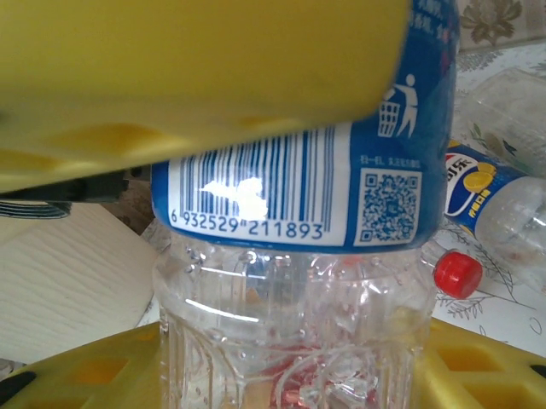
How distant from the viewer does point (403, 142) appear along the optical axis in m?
0.067

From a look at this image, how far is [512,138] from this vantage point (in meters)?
0.254

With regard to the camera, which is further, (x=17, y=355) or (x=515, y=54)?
(x=17, y=355)

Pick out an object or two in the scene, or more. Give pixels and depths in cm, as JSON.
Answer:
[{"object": "blue-label bottle", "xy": [299, 213], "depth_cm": 6.3}, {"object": "red-capped bottle", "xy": [457, 274], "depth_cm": 21.7}]

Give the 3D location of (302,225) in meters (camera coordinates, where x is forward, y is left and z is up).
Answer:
(0.063, -0.005, -0.004)

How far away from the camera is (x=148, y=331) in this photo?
0.265 ft

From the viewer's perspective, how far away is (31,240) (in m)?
0.366

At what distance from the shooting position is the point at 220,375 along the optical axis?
0.071 m

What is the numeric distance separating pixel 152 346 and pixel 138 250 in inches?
18.02

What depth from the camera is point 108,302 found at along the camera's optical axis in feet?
1.425

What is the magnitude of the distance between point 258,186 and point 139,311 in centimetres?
47.2

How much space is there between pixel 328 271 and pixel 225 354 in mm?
28

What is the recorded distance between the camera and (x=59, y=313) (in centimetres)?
39.5

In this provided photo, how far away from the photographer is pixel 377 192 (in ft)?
0.217

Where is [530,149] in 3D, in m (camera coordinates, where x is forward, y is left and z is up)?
(0.243, -0.188, 0.040)

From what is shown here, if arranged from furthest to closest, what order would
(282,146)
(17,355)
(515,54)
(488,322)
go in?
(17,355)
(515,54)
(488,322)
(282,146)

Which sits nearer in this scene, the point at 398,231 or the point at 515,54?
the point at 398,231

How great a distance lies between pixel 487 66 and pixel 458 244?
0.242 metres
